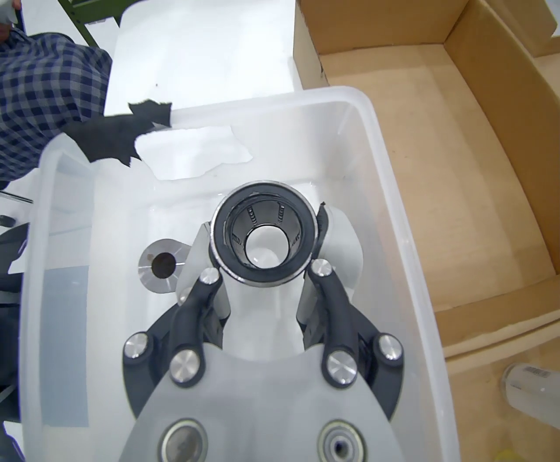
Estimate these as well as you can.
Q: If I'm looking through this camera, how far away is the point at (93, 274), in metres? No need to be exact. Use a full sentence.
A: The camera is separated from the point at (93, 274) by 0.19 m.
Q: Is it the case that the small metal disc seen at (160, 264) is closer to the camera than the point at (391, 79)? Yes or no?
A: yes
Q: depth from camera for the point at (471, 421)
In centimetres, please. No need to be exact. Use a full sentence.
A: The estimated depth of the point at (471, 421) from the camera is 14 cm.
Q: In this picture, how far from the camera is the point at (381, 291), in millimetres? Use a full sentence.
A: In this image, the depth of the point at (381, 291) is roughly 117 mm.
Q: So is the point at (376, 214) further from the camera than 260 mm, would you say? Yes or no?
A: no
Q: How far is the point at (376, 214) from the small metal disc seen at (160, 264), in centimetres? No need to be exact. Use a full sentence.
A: The Euclidean distance from the point at (376, 214) to the small metal disc seen at (160, 264) measures 14 cm.
